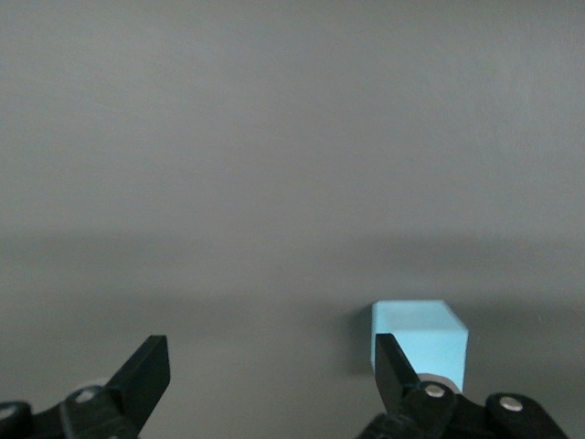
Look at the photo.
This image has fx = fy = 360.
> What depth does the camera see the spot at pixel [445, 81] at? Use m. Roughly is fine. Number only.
0.30
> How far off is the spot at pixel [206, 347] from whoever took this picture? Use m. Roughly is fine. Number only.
0.34
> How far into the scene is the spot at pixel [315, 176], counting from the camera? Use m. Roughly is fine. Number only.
0.31
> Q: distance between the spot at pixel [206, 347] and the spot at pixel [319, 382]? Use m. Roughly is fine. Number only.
0.12
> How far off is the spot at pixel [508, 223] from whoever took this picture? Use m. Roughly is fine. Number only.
0.32
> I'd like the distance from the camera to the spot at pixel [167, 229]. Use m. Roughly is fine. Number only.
0.32
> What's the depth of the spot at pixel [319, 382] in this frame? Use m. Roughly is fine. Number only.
0.35
